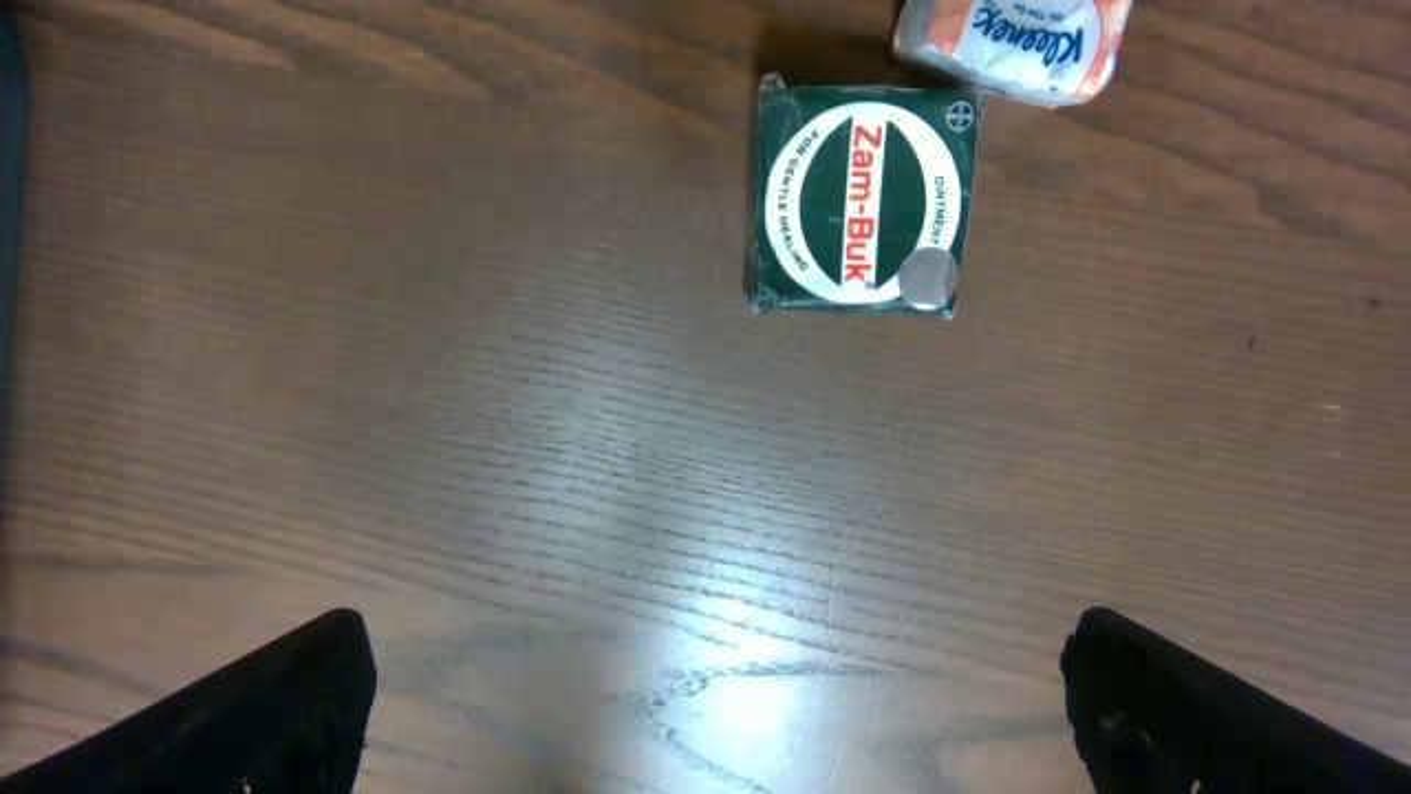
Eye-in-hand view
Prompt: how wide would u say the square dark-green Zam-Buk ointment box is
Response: Measured across, the square dark-green Zam-Buk ointment box comes to 6.0 centimeters.

